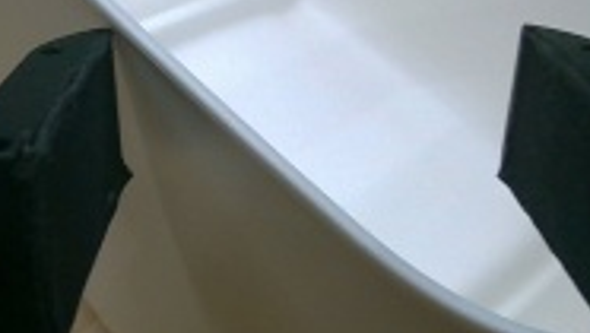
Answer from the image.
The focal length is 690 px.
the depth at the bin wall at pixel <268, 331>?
10.9 centimetres
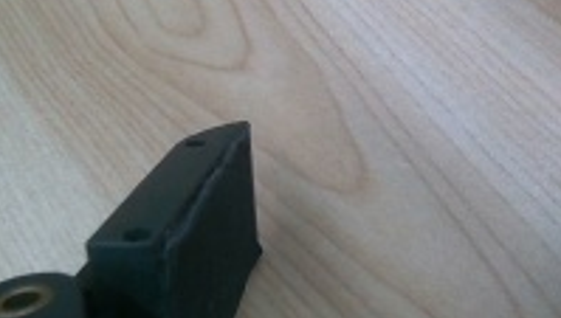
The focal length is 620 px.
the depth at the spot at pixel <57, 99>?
12.9 centimetres
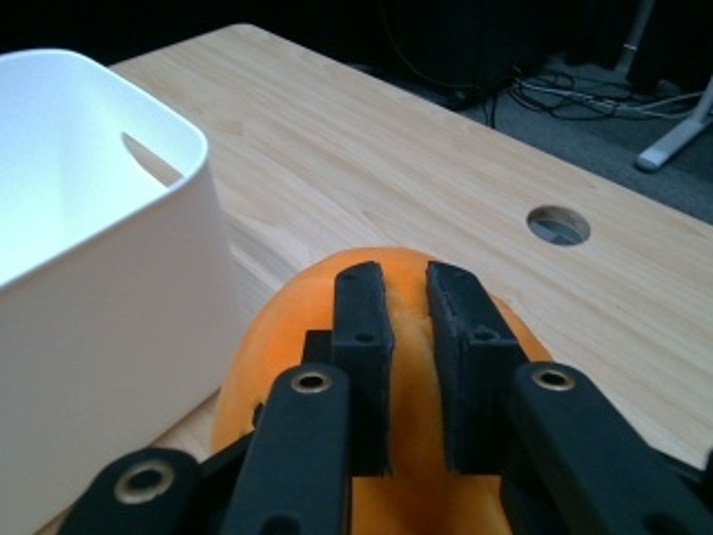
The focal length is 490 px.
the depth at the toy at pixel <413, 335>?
9.5 centimetres
